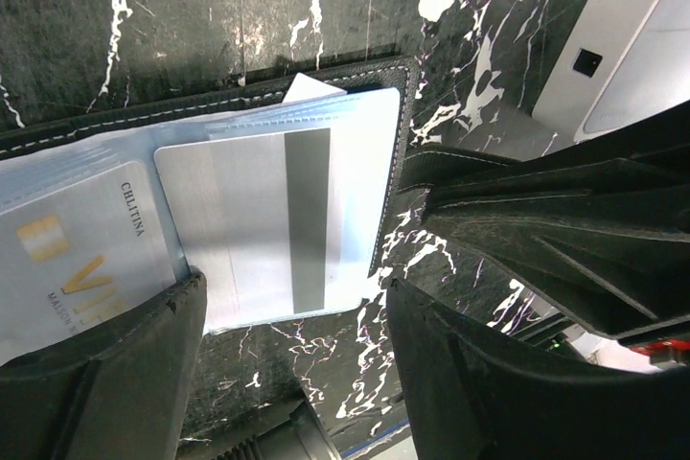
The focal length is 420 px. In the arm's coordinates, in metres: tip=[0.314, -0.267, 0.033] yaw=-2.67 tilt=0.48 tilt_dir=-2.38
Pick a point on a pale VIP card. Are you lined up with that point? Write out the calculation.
Pale VIP card: pixel (26, 268)
Going straight down, the gripper lands at: (284, 269)
Offset right in the image ≈ -0.074 m
Offset up in the image ≈ 0.033 m
Image right, in the arm's axes = (cos(yaw), sin(yaw)) = (cos(-2.67), sin(-2.67)) = (-0.891, -0.454)
Image up, in the arm's axes = (-sin(yaw), cos(yaw)) = (0.454, -0.891)
Move = offset right * image right + offset up * image up = -0.074 * (-0.891, -0.454) + 0.033 * (0.454, -0.891) = (0.081, 0.004) m
Target = tip + move = (0.314, -0.267) + (0.081, 0.004) = (0.395, -0.263) m
Distance to move = sqrt(0.081^2 + 0.004^2) = 0.081 m
Lined up (within 0.02 m)? 0.081 >= 0.02, so no
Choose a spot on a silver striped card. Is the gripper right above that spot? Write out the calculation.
Silver striped card: pixel (304, 220)
Going straight down, the gripper lands at: (284, 269)
Offset right in the image ≈ 0.007 m
Offset up in the image ≈ 0.021 m
Image right, in the arm's axes = (cos(yaw), sin(yaw)) = (cos(-2.67), sin(-2.67)) = (-0.891, -0.454)
Image up, in the arm's axes = (-sin(yaw), cos(yaw)) = (0.454, -0.891)
Move = offset right * image right + offset up * image up = 0.007 * (-0.891, -0.454) + 0.021 * (0.454, -0.891) = (0.003, -0.022) m
Target = tip + move = (0.314, -0.267) + (0.003, -0.022) = (0.317, -0.289) m
Distance to move = sqrt(0.003^2 + (-0.022)^2) = 0.022 m
Lined up (within 0.02 m)? 0.022 >= 0.02, so no
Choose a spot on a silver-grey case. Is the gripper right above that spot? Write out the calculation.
Silver-grey case: pixel (639, 67)
Going straight down, the gripper lands at: (284, 269)
Offset right in the image ≈ 0.148 m
Offset up in the image ≈ 0.055 m
Image right, in the arm's axes = (cos(yaw), sin(yaw)) = (cos(-2.67), sin(-2.67)) = (-0.891, -0.454)
Image up, in the arm's axes = (-sin(yaw), cos(yaw)) = (0.454, -0.891)
Move = offset right * image right + offset up * image up = 0.148 * (-0.891, -0.454) + 0.055 * (0.454, -0.891) = (-0.107, -0.116) m
Target = tip + move = (0.314, -0.267) + (-0.107, -0.116) = (0.207, -0.383) m
Distance to move = sqrt((-0.107)^2 + (-0.116)^2) = 0.158 m
Lined up (within 0.02 m)? 0.158 >= 0.02, so no
